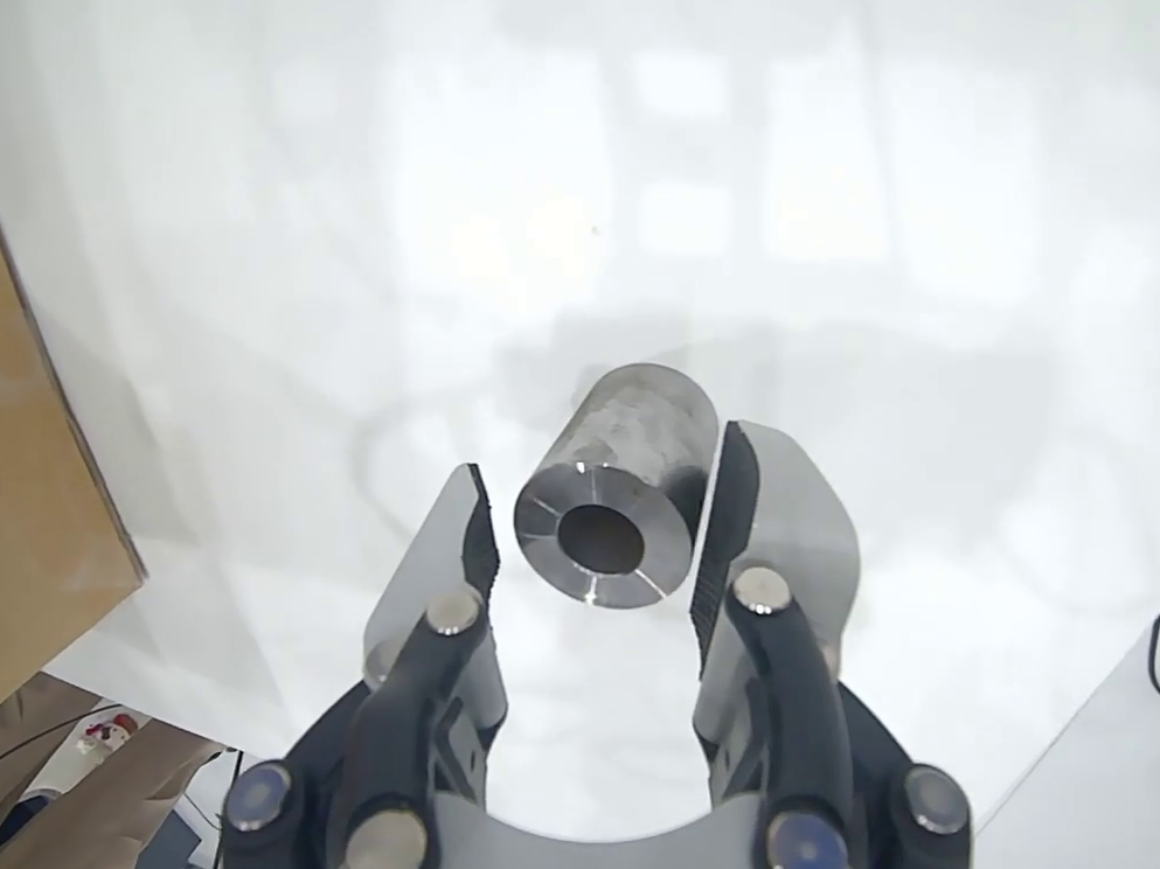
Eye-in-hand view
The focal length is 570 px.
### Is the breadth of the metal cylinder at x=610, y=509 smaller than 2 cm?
No

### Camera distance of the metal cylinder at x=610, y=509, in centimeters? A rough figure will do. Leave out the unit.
11

